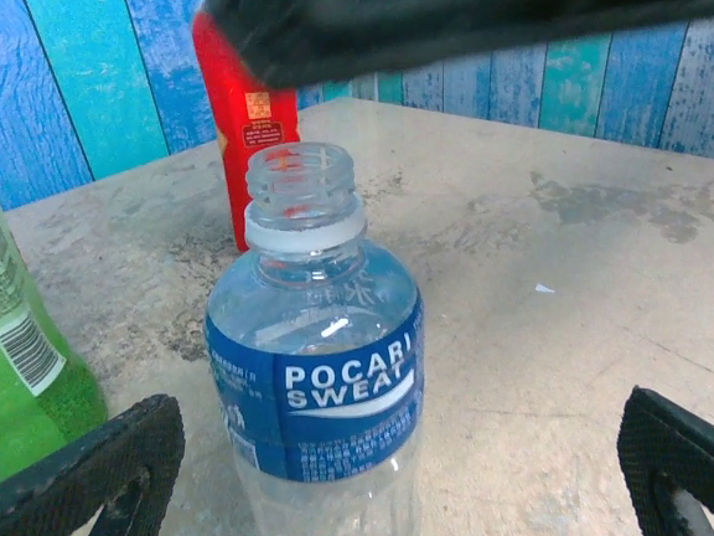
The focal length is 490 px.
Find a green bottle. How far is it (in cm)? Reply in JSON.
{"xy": [51, 401], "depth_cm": 20.1}
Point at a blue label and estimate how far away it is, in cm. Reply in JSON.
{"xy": [308, 417], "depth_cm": 12.1}
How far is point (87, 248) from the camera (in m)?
0.39
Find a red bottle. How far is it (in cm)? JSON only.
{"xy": [254, 116], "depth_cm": 32.5}
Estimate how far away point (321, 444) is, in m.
0.13
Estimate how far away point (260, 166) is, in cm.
12.2
